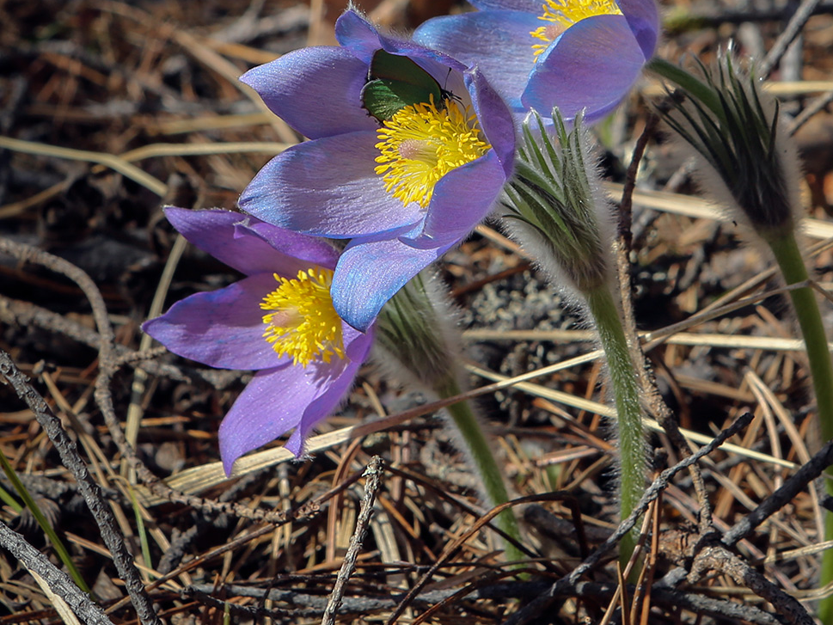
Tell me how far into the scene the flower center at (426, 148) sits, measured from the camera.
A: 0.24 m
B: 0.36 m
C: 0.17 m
A
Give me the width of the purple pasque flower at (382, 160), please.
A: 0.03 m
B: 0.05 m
B
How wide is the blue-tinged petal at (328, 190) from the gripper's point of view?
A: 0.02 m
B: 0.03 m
A
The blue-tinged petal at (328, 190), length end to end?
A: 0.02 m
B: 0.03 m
B
